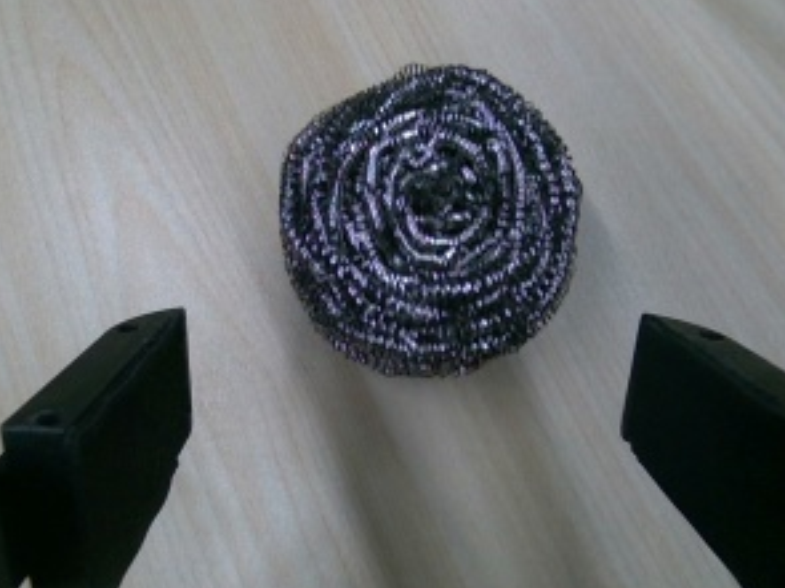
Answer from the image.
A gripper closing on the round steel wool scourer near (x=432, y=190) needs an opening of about 0.056 meters.
